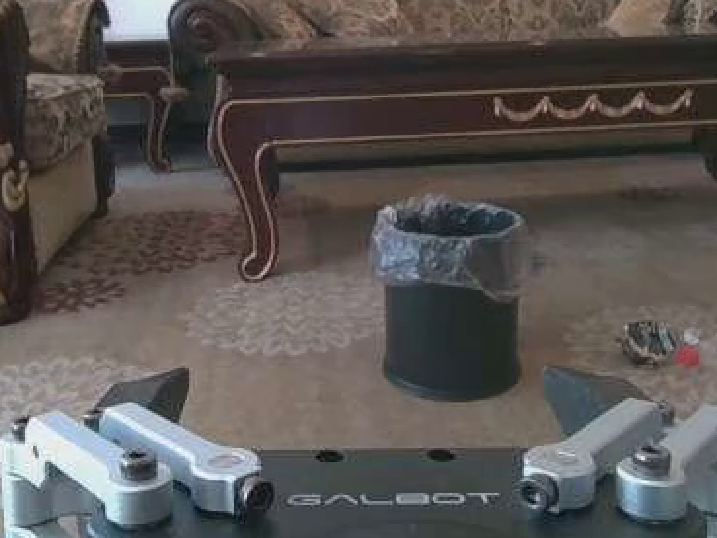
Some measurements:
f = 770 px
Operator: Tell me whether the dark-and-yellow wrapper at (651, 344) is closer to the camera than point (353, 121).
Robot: Yes
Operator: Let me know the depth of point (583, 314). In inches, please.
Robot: That's 61.4 inches.
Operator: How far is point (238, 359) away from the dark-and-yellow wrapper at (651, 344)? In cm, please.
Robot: Somewhere around 71.6 centimeters.
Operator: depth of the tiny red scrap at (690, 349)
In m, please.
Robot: It's about 1.300 meters away.
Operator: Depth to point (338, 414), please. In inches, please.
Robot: Depth: 47.5 inches.
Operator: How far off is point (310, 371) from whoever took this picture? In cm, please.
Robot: 134.7 centimeters or so.
